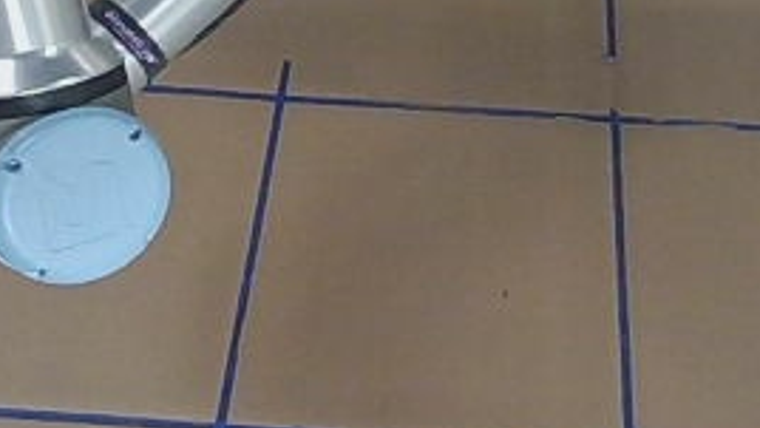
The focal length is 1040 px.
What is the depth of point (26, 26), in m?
0.641
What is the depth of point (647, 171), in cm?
119.4
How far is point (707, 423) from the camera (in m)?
1.029
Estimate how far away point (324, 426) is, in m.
1.026
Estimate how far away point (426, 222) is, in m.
1.157
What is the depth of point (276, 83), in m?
1.268
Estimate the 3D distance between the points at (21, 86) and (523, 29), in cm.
79.7
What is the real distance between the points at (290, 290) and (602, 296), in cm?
33.2
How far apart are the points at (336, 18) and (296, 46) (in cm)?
6.7
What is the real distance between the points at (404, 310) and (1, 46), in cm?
57.2
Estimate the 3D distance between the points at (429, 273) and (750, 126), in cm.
42.9
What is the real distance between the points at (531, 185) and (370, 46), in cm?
27.9
